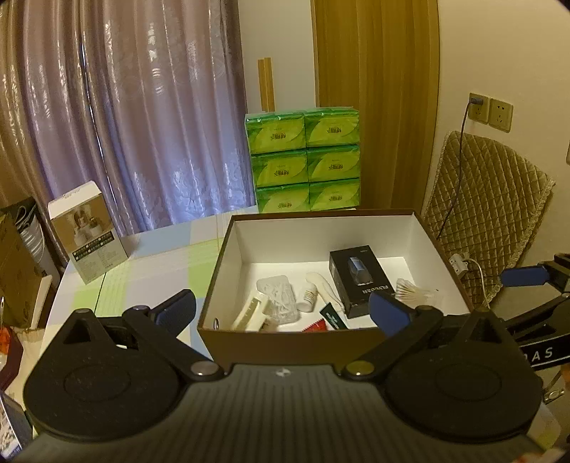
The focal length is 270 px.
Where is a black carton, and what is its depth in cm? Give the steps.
Position in the image: (357, 272)
Opposite edges: (336, 287), (383, 270)
Size in the image = sqrt((383 - 336)^2 + (287 - 270)^2) = 50 px
Physical size: about 8.6 cm
Distance = focal length * physical size / size in the image = 270 * 8.6 / 50 = 46.4 cm
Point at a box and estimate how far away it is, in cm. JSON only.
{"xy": [80, 216], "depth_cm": 42.1}
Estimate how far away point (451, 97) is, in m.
0.727
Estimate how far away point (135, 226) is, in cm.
133.5
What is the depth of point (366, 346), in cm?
28.5
